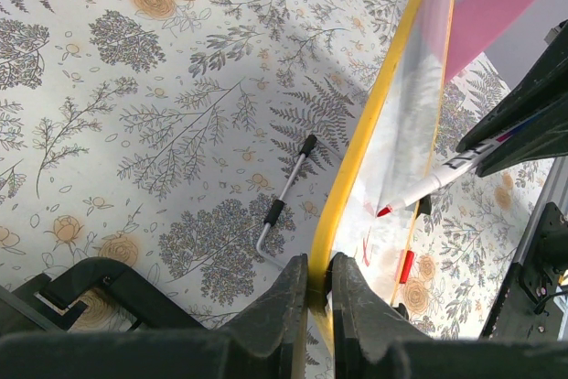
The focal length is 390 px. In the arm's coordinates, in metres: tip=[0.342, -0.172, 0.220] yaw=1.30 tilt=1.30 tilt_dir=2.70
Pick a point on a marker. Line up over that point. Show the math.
Marker: pixel (464, 162)
Where the gripper would land: (191, 322)
Gap right in the image ≈ 0.076 m
Gap up in the image ≈ 0.062 m
Image right, in the arm's axes = (cos(yaw), sin(yaw)) = (cos(1.30), sin(1.30)) = (0.267, 0.964)
Image up, in the arm's axes = (-sin(yaw), cos(yaw)) = (-0.964, 0.267)
Move = gap right · image right + gap up · image up = 0.076 · (0.267, 0.964) + 0.062 · (-0.964, 0.267) = (-0.039, 0.090) m
Target = tip + move = (0.342, -0.172) + (-0.039, 0.090) = (0.303, -0.082) m
Distance to move = √((-0.039)² + 0.090²) = 0.098 m
Already lined up (within 0.02 m)? 0.098 ≥ 0.02, so no
